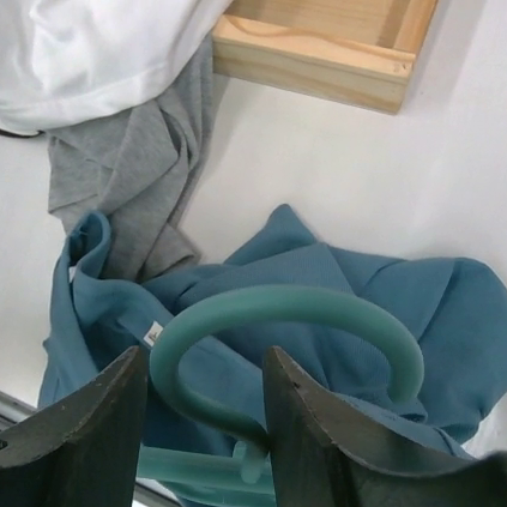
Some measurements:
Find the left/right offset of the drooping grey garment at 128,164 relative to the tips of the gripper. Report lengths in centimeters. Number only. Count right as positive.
-5.5
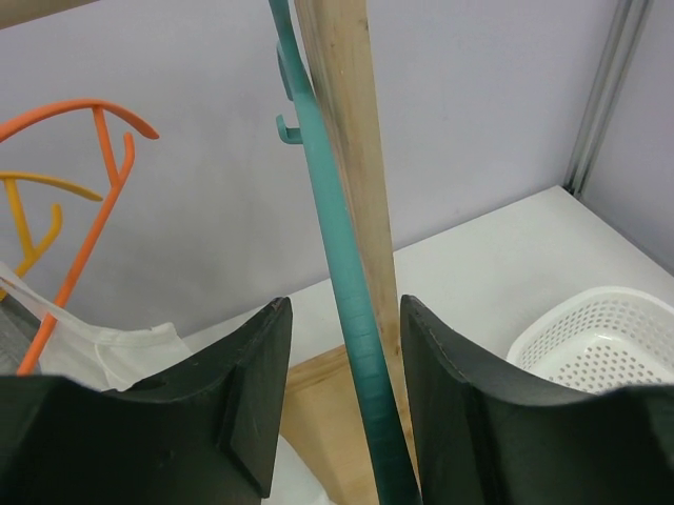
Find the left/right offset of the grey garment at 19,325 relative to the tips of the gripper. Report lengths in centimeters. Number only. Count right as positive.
-22.0
